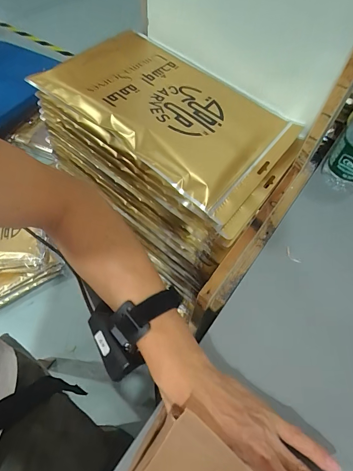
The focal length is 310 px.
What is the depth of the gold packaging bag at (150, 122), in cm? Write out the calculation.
Edges: (85, 50), (261, 181)
True size ~ 32.6 cm
Apparent size = sqrt((261 - 85)**2 + (181 - 50)**2) = 219 px
Distance from the camera = focal length * true size / apparent size = 310 * 32.6 / 219 = 46.1 cm
